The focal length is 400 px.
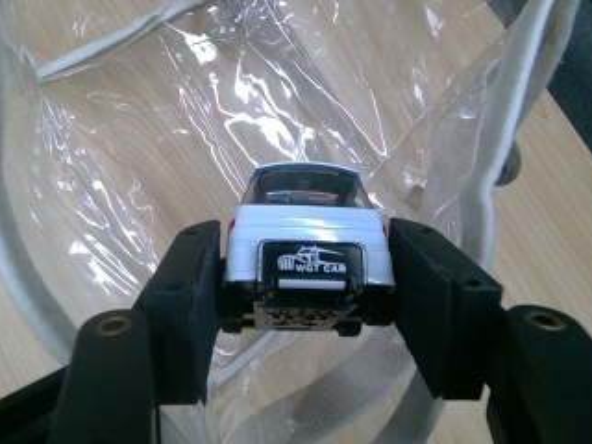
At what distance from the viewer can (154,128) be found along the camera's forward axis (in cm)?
27.7

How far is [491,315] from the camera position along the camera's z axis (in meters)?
0.07

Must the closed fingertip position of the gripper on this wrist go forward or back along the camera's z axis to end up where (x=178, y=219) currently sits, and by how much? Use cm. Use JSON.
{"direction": "forward", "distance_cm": 15.8}

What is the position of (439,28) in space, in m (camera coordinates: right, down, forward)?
(0.120, -0.163, 0.345)

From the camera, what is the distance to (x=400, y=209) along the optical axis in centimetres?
30.7

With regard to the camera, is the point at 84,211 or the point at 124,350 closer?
the point at 124,350

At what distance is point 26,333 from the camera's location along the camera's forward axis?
23.9cm

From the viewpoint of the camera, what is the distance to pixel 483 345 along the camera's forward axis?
7.3 centimetres

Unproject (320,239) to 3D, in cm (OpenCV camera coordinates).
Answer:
(0.6, 0.4, 9.2)

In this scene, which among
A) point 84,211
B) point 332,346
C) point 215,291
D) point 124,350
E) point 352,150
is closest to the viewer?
point 124,350

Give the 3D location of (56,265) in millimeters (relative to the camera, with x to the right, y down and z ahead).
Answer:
(-154, 28, 249)

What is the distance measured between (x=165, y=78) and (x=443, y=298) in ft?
0.88

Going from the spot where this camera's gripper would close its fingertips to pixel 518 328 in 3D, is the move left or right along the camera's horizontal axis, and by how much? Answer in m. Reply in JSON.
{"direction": "right", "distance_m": 0.034}

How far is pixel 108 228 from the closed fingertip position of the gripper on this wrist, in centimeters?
19.4

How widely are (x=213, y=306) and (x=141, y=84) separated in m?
0.24

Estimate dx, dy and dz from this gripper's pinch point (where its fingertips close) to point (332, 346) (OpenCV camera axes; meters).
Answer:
(0.023, 0.080, 0.168)

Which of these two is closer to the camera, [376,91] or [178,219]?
[178,219]

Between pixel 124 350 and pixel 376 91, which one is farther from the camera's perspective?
pixel 376 91

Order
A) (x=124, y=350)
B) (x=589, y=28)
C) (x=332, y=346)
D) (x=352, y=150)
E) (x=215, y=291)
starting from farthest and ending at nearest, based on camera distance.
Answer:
(x=589, y=28) → (x=352, y=150) → (x=332, y=346) → (x=215, y=291) → (x=124, y=350)

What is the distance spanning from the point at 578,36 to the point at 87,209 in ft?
5.12

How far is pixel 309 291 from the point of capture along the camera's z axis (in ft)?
0.29

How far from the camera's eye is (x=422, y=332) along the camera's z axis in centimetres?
8.1

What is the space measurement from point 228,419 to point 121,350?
227 millimetres

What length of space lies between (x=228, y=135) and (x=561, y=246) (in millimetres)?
281

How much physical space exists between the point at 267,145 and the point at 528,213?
21.9cm

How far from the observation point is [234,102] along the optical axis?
293mm

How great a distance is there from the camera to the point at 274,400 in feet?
0.87
